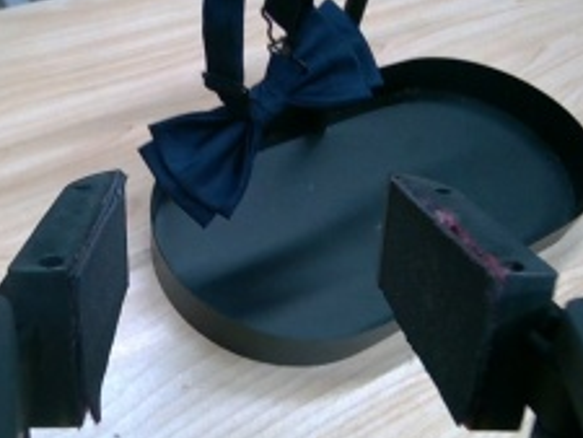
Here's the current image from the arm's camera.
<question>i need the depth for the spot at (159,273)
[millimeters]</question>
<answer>290 mm.</answer>
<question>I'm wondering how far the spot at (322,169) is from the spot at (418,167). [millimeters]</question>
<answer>65 mm.</answer>
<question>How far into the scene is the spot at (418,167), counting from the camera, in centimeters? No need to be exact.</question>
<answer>38 cm.</answer>
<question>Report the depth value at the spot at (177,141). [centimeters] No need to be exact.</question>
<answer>25 cm.</answer>
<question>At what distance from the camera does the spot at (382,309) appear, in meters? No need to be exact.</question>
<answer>0.31 m.</answer>
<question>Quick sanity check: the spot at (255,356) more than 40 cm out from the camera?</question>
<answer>No.</answer>
